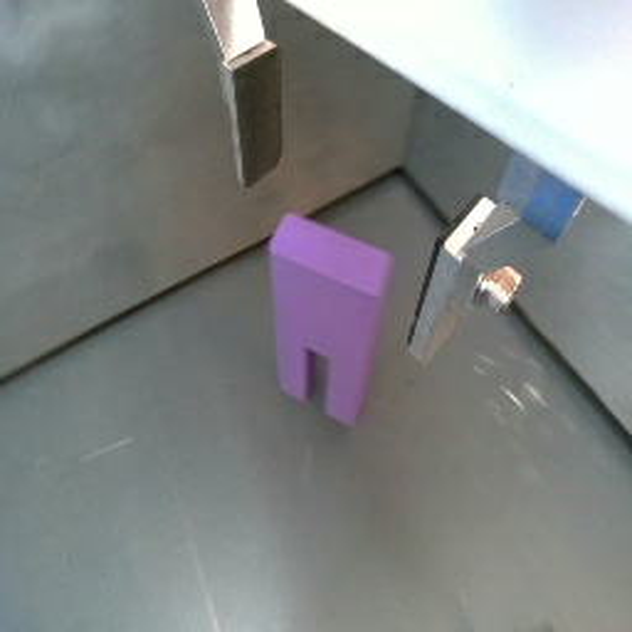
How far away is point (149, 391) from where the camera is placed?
25.6 cm

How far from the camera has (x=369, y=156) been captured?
1.094 feet

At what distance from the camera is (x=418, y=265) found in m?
0.307

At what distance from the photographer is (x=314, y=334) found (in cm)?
20.1

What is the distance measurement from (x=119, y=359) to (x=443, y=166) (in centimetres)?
27.8

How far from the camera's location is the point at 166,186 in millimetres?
274

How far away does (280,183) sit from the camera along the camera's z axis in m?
0.306

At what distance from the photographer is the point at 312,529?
0.716 feet

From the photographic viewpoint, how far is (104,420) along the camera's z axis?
0.246 meters

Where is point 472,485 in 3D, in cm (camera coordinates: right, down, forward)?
(9.8, 7.5, 23.0)

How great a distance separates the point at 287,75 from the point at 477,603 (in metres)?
0.289

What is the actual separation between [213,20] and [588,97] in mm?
116

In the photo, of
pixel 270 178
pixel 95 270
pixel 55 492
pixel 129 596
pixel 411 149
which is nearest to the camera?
pixel 129 596

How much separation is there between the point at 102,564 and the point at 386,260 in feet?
0.634

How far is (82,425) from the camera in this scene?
0.244 m

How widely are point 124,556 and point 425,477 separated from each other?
17.5cm

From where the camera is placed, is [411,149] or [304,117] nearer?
[304,117]

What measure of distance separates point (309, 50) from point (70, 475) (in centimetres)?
27.8

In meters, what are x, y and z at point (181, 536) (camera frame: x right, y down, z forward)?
(-0.071, 0.092, 0.216)

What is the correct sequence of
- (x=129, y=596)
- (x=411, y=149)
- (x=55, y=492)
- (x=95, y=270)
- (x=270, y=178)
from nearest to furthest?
(x=129, y=596) < (x=55, y=492) < (x=95, y=270) < (x=270, y=178) < (x=411, y=149)

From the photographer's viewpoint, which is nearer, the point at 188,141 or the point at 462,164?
the point at 188,141

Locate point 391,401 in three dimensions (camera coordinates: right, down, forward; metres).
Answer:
(0.054, 0.041, 0.254)

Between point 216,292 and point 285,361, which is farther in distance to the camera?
point 216,292
